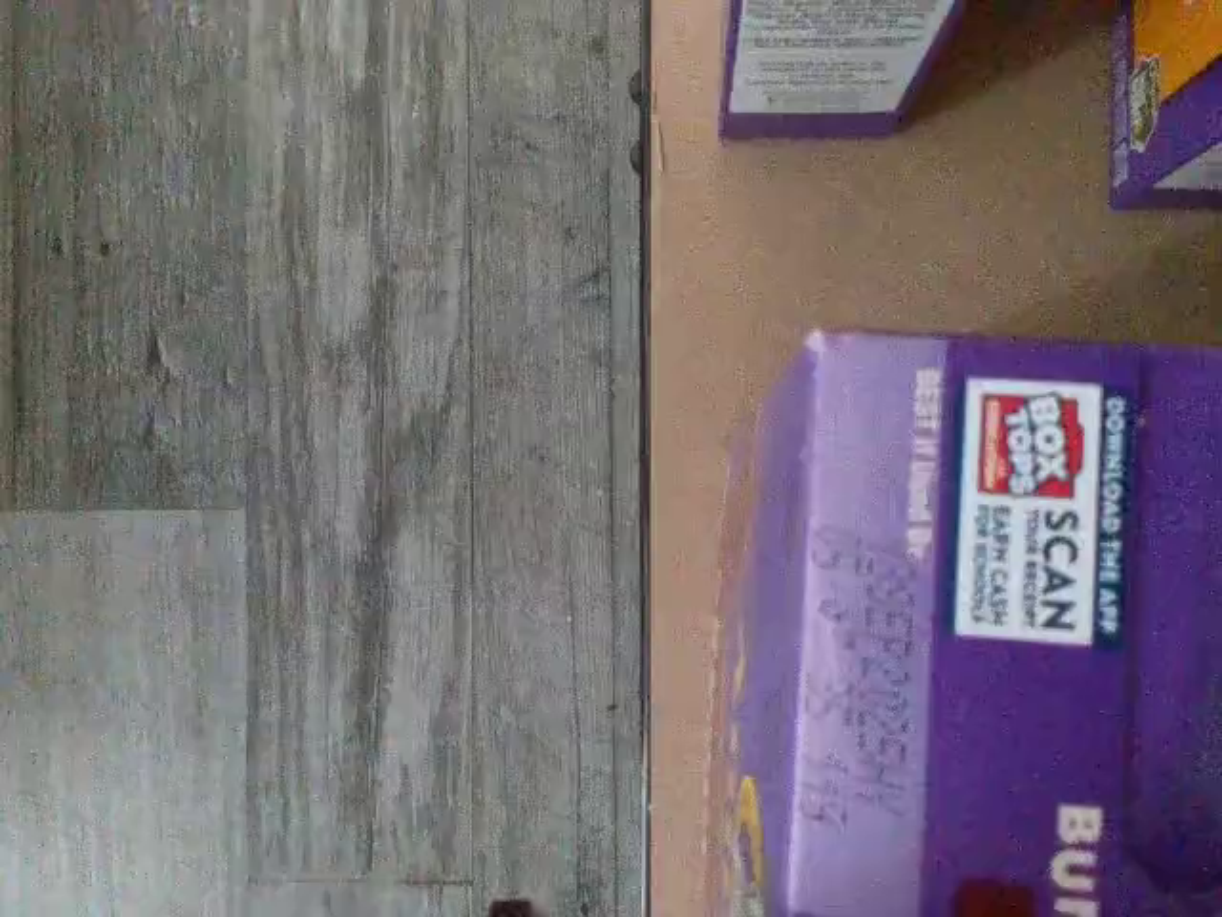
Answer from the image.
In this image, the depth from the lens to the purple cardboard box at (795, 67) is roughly 0.260 m.
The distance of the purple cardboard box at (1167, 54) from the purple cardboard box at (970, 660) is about 0.218 m.
